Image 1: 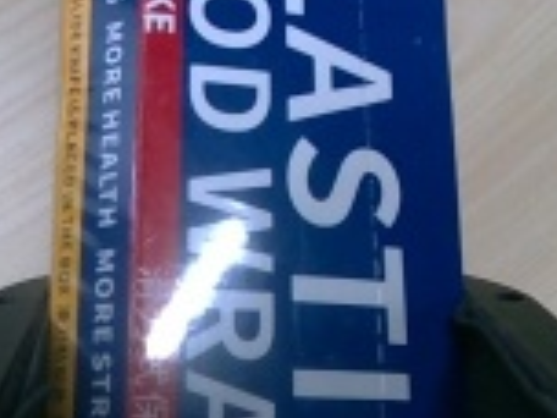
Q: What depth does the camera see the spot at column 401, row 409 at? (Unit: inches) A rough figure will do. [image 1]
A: 4 inches.
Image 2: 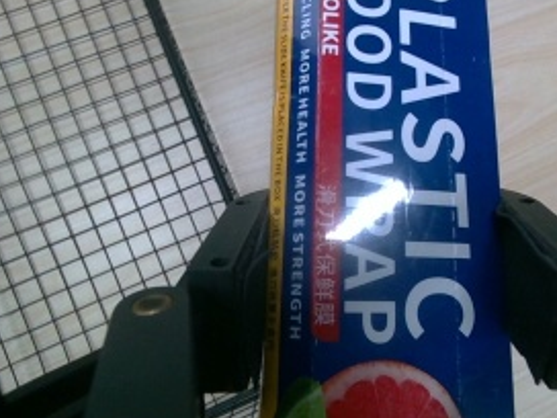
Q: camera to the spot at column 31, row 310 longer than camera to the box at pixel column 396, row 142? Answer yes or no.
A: Yes.
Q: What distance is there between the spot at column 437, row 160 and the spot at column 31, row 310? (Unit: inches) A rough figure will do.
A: 10 inches.
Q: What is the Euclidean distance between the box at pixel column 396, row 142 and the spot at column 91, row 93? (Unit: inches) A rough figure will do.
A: 9 inches.
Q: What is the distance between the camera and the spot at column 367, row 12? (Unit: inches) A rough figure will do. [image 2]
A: 4 inches.
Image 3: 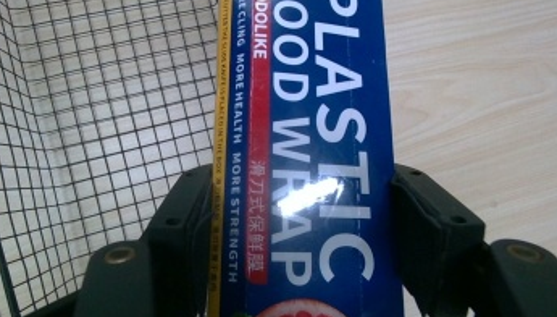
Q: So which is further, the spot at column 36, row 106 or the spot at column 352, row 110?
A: The spot at column 36, row 106.
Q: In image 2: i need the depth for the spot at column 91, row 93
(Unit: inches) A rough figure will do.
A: 11 inches.
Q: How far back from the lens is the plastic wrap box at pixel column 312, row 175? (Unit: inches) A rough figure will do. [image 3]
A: 4 inches.
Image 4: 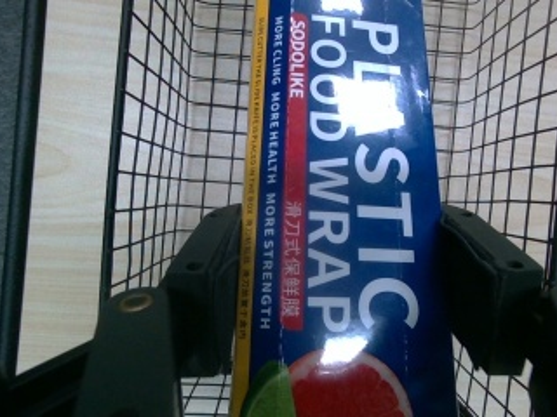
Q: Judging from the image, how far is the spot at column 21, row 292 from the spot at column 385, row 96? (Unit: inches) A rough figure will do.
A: 4 inches.
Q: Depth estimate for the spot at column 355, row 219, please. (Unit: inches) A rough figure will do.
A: 3 inches.
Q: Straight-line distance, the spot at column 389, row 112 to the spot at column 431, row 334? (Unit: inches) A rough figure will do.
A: 2 inches.
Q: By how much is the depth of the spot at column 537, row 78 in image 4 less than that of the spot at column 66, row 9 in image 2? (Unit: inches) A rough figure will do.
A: 3 inches.
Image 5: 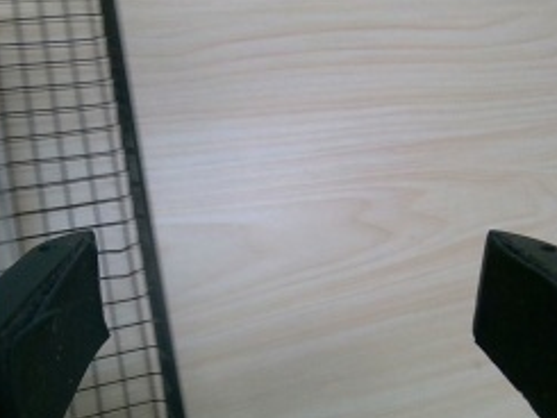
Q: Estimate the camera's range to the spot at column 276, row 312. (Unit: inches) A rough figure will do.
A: 11 inches.
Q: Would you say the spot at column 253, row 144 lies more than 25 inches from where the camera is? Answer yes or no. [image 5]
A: No.
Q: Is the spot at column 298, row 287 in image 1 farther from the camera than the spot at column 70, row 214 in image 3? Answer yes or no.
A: No.
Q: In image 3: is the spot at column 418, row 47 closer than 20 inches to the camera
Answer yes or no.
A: Yes.
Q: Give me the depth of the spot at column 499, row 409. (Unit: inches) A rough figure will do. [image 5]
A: 12 inches.
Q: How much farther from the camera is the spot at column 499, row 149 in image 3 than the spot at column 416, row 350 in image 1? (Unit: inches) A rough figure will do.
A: 8 inches.
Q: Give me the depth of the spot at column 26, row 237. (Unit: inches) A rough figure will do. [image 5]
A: 9 inches.
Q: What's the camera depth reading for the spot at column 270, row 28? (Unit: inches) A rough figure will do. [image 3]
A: 4 inches.
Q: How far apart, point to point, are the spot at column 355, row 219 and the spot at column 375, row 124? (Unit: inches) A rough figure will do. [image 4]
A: 1 inch.
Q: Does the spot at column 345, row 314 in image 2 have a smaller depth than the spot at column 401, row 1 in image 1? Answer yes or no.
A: Yes.
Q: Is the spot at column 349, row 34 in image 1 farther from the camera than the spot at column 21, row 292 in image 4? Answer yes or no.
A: Yes.
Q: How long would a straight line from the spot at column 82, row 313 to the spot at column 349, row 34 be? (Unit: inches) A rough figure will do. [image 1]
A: 2 inches.
